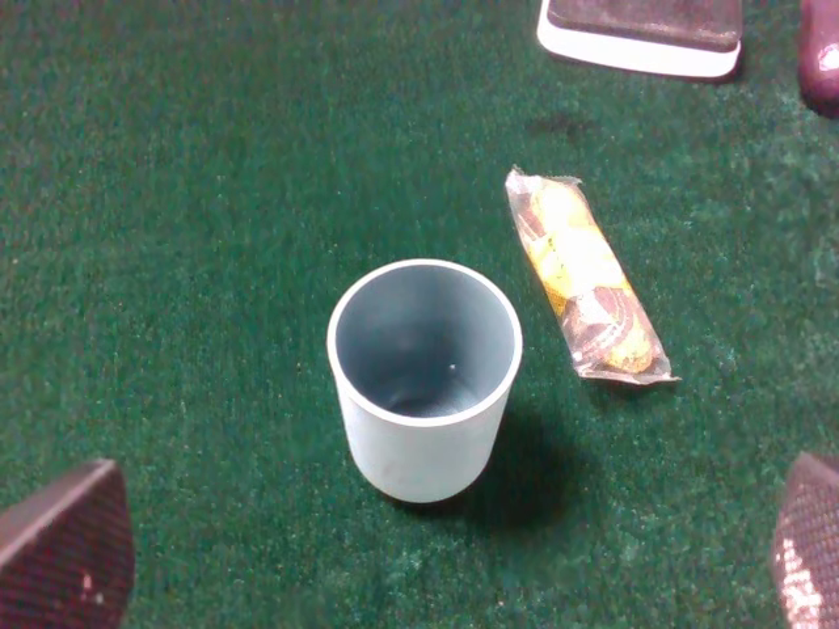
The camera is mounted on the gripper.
Question: In gripper-forward terms, how far away is the tumbler from the tips? Use millimeters.
Answer: ~238 millimeters

Question: How much do the fingers need to go left or right to get in line with the tumbler? Use millimeters.
Answer: 3 millimeters to the left

